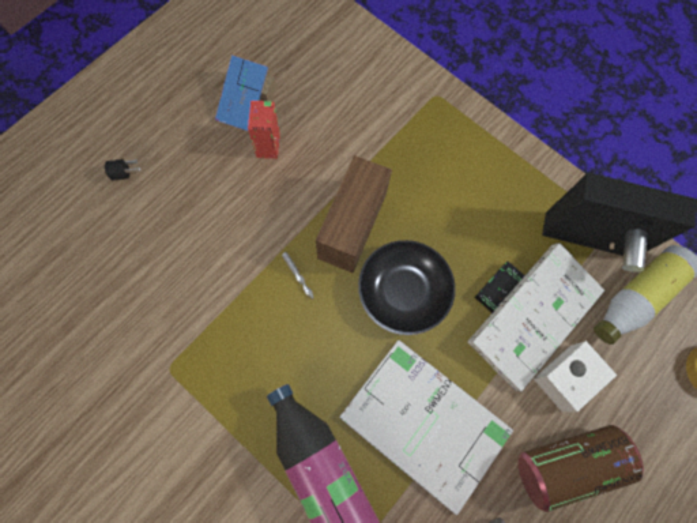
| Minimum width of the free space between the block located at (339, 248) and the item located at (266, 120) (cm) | 11.2 centimeters |
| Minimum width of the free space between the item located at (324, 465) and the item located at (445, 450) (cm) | 2.1 centimeters |
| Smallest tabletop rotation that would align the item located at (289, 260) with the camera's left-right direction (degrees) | 57 deg |
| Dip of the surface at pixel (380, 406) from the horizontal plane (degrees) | 0 deg |
